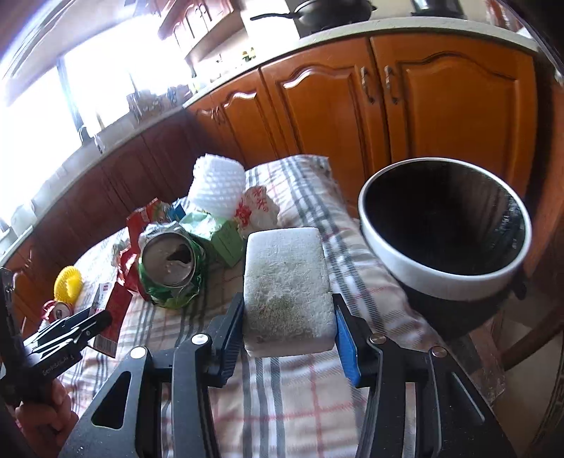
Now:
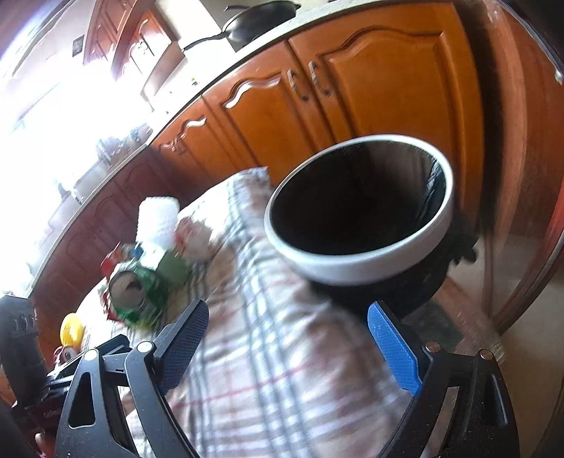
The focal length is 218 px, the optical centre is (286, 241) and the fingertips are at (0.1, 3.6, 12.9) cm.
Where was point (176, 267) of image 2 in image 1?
[233, 242]
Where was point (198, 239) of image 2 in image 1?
[268, 216]
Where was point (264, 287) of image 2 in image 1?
[364, 291]
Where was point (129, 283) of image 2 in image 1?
[173, 252]
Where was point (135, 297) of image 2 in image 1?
[179, 271]
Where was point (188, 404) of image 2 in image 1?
[242, 418]
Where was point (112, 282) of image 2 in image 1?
[148, 246]
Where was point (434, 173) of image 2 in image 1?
[509, 214]
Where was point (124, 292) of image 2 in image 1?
[163, 262]
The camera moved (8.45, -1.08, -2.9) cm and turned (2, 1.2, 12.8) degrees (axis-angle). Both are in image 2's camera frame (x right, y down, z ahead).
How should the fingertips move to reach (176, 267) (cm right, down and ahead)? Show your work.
In image 1: (233, 242)
Lens distortion: too large to triangulate
Depth ~ 26.0 cm
Right of the camera ~ -14.6 cm
Down from the camera ~ 3.4 cm
Offset = (right, down, depth) - fingertips = (-14.6, 3.4, 26.0) - (0.1, 3.6, 12.9) = (-14.7, -0.2, 13.1) cm
Would the fingertips close on that exact spot? no
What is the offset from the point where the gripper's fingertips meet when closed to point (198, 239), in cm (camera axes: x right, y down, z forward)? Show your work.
In image 1: (268, 216)
Lens distortion: too large to triangulate
Depth ~ 26.1 cm
Right of the camera ~ -11.3 cm
Down from the camera ~ -0.3 cm
Offset = (right, down, depth) - fingertips = (-11.3, -0.3, 26.1) - (0.1, 3.6, 12.9) = (-11.4, -3.9, 13.2) cm
Would the fingertips close on that exact spot? no
